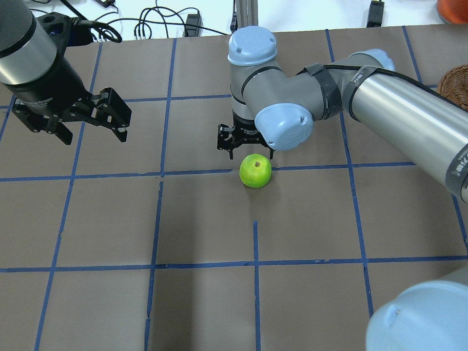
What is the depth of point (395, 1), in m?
1.21
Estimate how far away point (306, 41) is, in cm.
105.0
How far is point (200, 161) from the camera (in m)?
0.90
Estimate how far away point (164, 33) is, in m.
1.19
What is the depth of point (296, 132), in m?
0.49
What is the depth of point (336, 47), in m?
1.04
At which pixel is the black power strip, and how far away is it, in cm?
(192, 19), 121.3 cm
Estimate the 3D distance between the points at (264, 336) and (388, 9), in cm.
113.5
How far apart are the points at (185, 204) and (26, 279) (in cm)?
40.5
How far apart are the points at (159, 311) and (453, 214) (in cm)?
71.2
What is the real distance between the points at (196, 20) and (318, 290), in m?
0.99
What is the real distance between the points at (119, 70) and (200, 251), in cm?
62.7
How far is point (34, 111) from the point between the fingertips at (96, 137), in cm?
9.1
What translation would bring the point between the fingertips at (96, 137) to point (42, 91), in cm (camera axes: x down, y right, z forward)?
-3.6, 0.5, -15.3
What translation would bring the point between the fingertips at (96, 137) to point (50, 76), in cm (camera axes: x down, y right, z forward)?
-5.4, 1.4, -15.2
